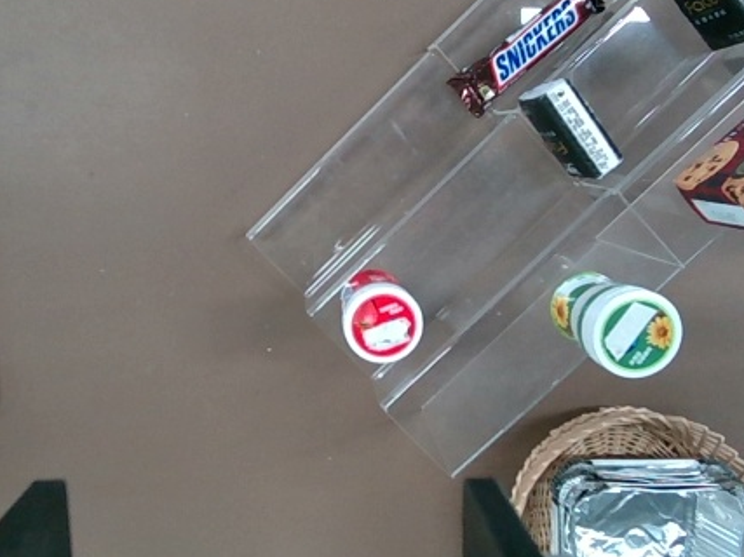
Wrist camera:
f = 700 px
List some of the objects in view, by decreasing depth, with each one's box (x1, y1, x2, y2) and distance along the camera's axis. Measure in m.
1. white red container: [342, 270, 423, 364]; 0.433 m
2. chocolate candy bar: [519, 80, 622, 179]; 0.427 m
3. white green container: [551, 272, 683, 378]; 0.387 m

